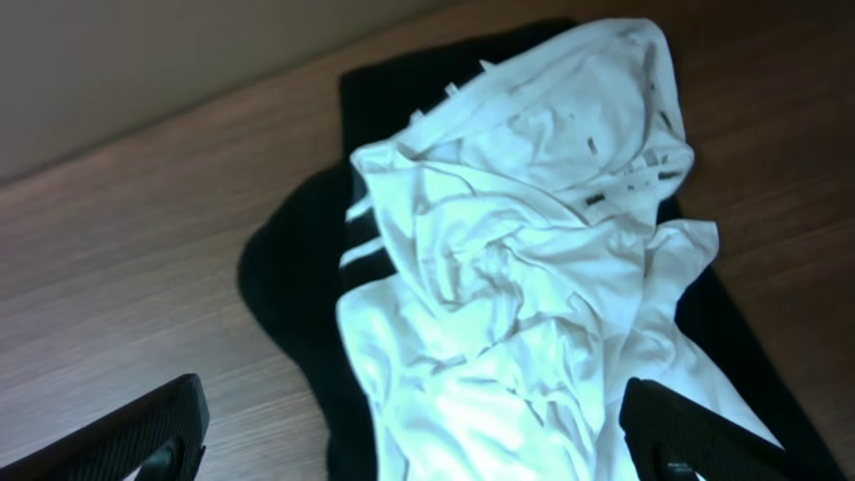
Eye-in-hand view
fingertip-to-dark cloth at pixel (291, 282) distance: 213 millimeters
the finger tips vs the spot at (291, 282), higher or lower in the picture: lower
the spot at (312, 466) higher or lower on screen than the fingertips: lower
